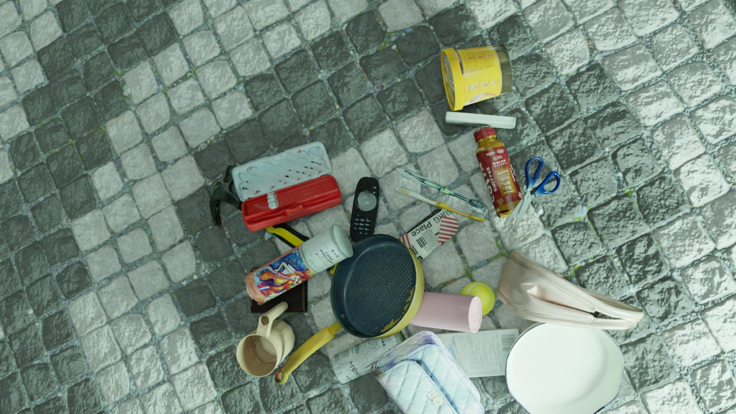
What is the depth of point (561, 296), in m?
0.87
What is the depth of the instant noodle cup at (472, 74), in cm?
101.7
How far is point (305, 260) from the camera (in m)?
1.00
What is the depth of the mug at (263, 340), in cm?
103.3
